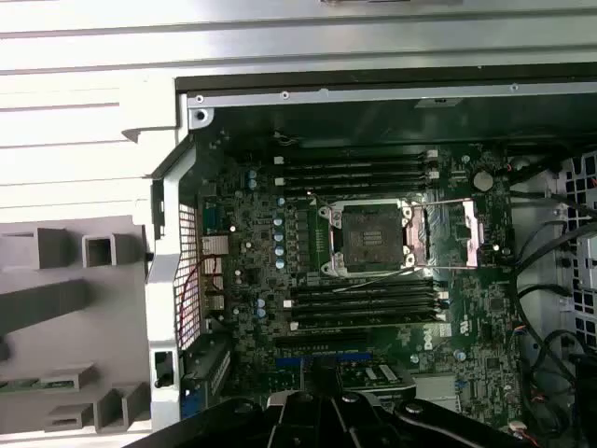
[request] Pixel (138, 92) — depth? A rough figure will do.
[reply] I'd say 0.21 m.
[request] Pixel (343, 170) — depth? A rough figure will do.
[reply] I'd say 0.36 m.
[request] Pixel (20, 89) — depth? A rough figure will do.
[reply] I'd say 0.38 m.
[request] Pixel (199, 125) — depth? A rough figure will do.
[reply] I'd say 0.22 m.
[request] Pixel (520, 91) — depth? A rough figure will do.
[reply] I'd say 0.22 m.
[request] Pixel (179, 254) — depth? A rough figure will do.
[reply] I'd say 0.22 m.
